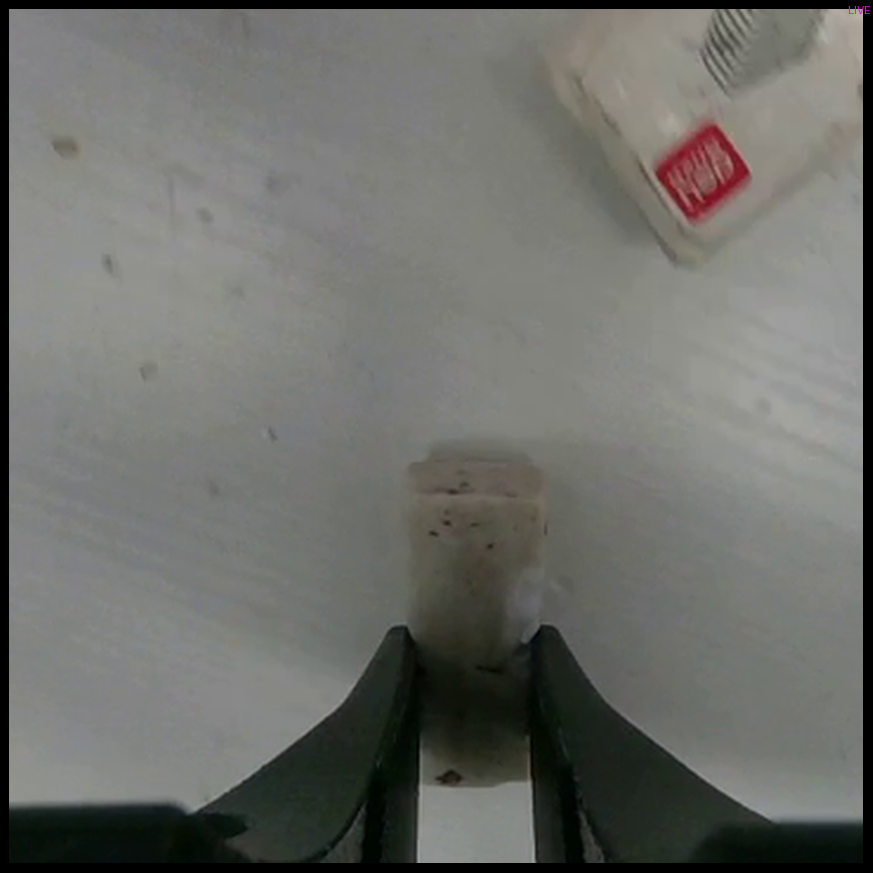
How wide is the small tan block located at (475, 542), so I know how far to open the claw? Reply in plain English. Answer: Somewhere near 0.7 inches.
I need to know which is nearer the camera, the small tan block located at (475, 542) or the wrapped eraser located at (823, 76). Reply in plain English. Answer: Closer: the wrapped eraser
